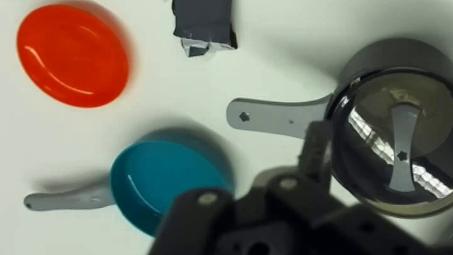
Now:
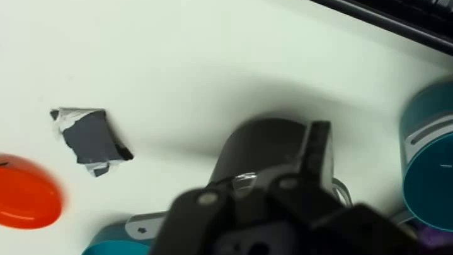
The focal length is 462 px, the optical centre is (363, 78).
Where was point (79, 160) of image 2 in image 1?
[176, 32]
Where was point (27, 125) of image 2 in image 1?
out of view
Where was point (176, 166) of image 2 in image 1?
[278, 72]
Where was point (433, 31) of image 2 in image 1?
out of view
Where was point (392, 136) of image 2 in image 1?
out of view
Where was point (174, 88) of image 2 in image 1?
out of view
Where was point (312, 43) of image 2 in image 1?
out of view
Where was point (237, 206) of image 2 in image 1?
on the gripper
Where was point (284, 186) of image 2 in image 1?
on the gripper
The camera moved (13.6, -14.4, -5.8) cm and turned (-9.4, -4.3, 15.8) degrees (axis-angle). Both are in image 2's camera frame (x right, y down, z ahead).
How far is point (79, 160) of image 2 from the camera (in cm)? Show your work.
In image 1: (176, 32)
Lens distortion: small
With the camera's turn undone = (176, 32) rotated by (9.4, 4.3, -15.8) degrees = (196, 5)
Disparity in y = 5 - 160 = -155 px
Pixels from centre = 5 - 78 = -73 px
Depth = (focal length × move down - pixels from centre × move ahead) / disparity = (462 × (-14.4) - (-73) × (-5.8)) / (-155) = (-6652.8 - 423.4) / (-155) = -7076.2 / (-155) = 45.7 cm
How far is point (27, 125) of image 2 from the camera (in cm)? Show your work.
In image 1: out of view, so can't triangulate
Depth by eye ≈ 44.1 cm
